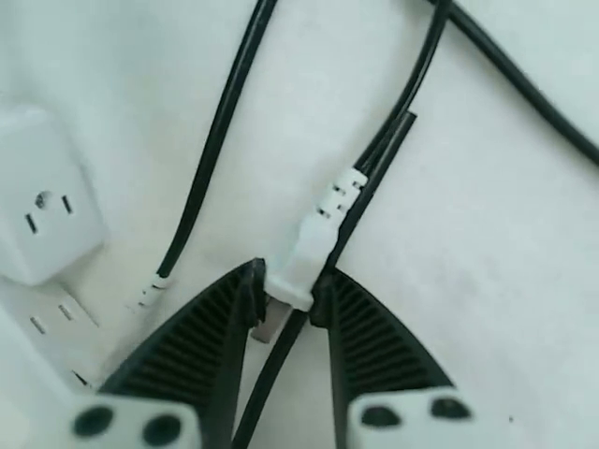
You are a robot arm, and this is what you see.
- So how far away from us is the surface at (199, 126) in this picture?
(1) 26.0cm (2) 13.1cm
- 2
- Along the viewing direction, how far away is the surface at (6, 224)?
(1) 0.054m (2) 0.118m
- 2
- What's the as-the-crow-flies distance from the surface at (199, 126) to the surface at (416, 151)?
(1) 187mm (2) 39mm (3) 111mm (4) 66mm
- 4
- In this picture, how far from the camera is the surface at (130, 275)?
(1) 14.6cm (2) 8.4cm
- 1
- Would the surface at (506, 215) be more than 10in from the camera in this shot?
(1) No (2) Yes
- 1
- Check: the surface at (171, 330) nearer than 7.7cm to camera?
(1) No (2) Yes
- 1
